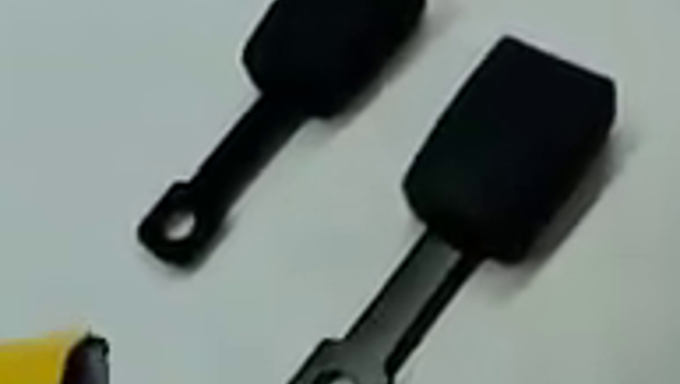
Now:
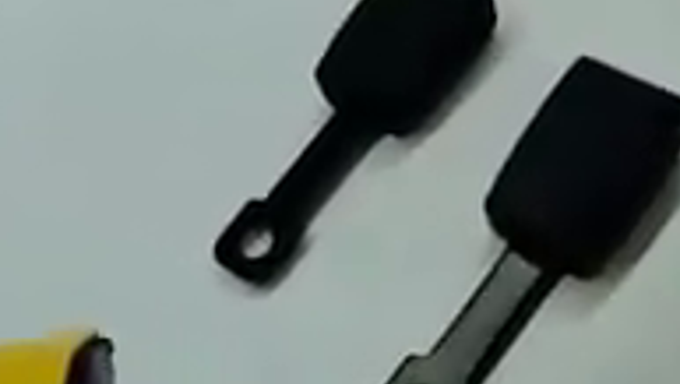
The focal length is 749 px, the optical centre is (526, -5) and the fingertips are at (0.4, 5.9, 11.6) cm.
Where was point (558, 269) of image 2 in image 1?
[479, 252]
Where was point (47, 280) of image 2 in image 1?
out of view
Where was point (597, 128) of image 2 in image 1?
[519, 109]
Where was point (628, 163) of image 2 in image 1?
[552, 145]
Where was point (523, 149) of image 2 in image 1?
[442, 131]
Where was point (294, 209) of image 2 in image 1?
[217, 191]
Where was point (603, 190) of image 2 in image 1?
[526, 172]
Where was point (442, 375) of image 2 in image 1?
[358, 359]
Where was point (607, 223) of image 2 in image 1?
[531, 206]
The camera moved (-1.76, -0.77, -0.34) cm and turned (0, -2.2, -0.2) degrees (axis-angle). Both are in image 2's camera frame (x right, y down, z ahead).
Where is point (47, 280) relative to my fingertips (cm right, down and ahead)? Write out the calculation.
In image 1: out of view, so can't triangulate
Estimated depth ≈ 24.1 cm
Right of the camera ≈ -19.3 cm
Down from the camera ≈ 11.5 cm
From the fingertips = (right, down, depth) - fingertips = (-19.3, 11.5, 24.1) - (0.4, 5.9, 11.6) = (-19.7, 5.6, 12.5) cm
If I closed now, would that point be between the fingertips? no
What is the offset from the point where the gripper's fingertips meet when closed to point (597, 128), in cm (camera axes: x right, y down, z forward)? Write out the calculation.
In image 1: (519, 109)
Lens distortion: small
With the camera's turn undone = (519, 109) rotated by (0, 2.2, 0.2) degrees = (547, 109)
Shift in x = 547 - 597 = -50 px
Pixels from centre = 547 - 526 = 21 px
Depth = (focal length · move right - pixels from centre · move ahead) / shift = (749 · (-1.76) - 21 · (-0.34)) / (-50) = (-1318.24 - (-7.14)) / (-50) = -1311.1 / (-50) = 26.2 cm
Right of the camera = (x - centre x) · depth / focal length = (597 - 526) · 26.2 / 749 = 2.5 cm
Down from the camera = (y - centre y) · depth / focal length = (128 - (-5)) · 26.2 / 749 = 4.7 cm
From the fingertips = (right, down, depth) - fingertips = (2.5, 4.7, 26.2) - (0.4, 5.9, 11.6) = (2.1, -1.2, 14.6) cm
If I closed now, would that point be between the fingertips? no
